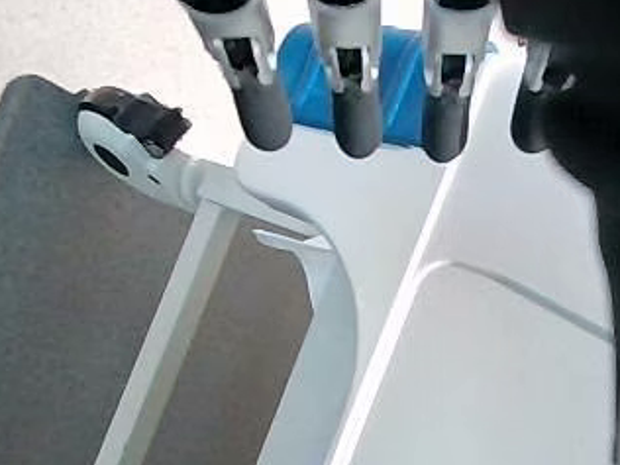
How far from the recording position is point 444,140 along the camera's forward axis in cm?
17.8

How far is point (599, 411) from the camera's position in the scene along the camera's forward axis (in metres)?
0.20

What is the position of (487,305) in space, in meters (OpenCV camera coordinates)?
(0.068, 0.027, 0.230)

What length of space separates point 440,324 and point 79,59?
547mm

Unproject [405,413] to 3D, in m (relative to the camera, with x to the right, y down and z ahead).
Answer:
(0.036, 0.070, 0.229)

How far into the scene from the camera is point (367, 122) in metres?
0.19

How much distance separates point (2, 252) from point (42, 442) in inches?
8.19

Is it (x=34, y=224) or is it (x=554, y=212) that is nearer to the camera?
(x=554, y=212)

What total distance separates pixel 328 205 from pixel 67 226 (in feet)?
1.54

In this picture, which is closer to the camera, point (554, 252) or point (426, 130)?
point (426, 130)

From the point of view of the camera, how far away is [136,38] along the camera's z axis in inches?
27.92

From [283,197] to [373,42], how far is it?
141 millimetres

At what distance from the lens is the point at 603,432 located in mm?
192

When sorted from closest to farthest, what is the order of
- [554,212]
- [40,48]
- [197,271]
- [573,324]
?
[573,324] < [554,212] < [197,271] < [40,48]

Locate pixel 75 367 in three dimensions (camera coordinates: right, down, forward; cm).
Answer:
(-25.0, 15.0, 70.6)

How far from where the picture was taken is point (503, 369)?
21.8 cm

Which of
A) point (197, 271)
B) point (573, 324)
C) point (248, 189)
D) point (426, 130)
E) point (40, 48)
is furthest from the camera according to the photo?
point (40, 48)

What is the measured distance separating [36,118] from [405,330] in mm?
519

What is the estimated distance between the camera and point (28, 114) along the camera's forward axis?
65.0 centimetres

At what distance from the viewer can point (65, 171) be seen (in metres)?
0.68

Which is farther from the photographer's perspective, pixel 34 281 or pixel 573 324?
pixel 34 281

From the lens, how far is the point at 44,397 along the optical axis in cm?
68.7

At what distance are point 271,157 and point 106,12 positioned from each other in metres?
0.44
